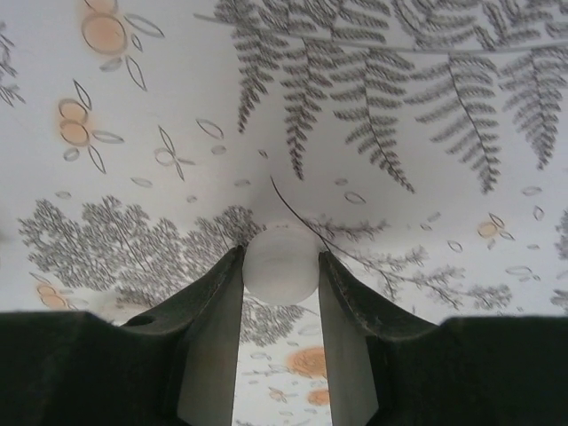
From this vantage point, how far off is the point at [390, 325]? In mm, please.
71mm.

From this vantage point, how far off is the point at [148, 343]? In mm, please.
45mm.

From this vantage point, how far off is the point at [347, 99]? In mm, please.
114mm.

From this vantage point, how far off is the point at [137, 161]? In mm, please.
128mm.

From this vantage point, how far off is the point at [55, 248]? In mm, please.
152mm.

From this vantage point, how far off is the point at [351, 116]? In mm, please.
118mm.

